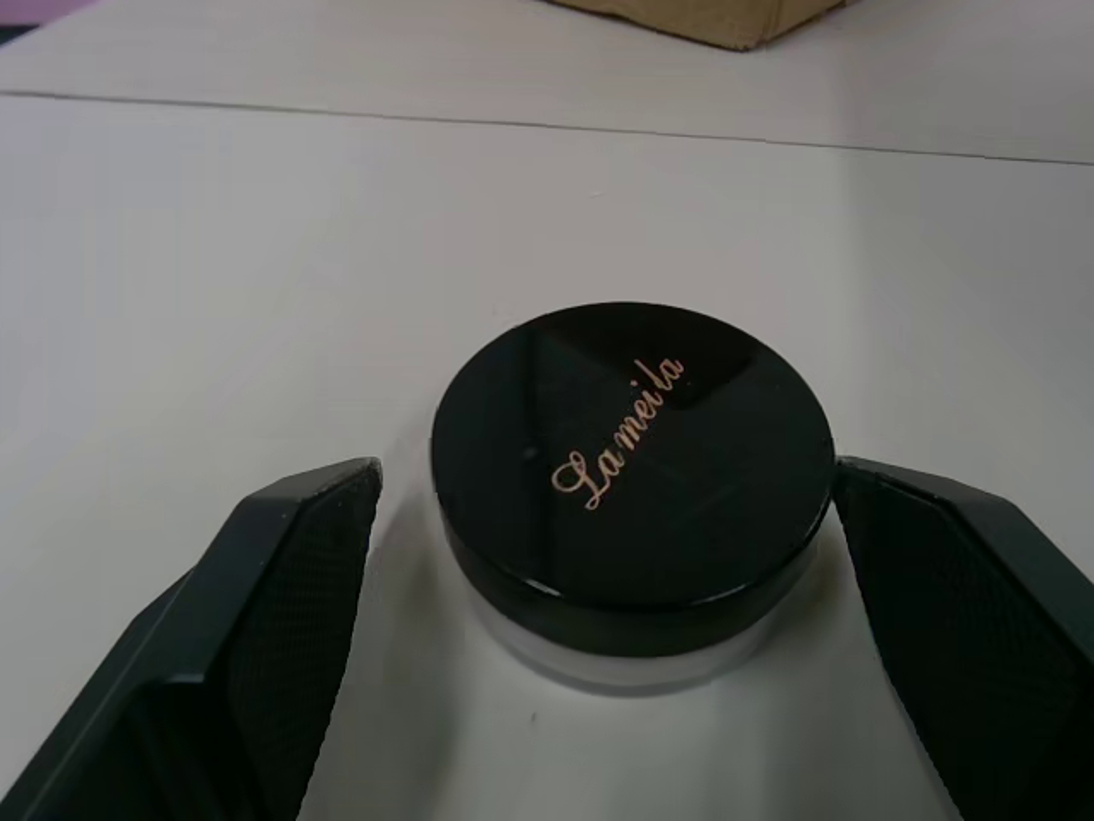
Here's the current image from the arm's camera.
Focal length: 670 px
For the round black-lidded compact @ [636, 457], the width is 4.9 cm.
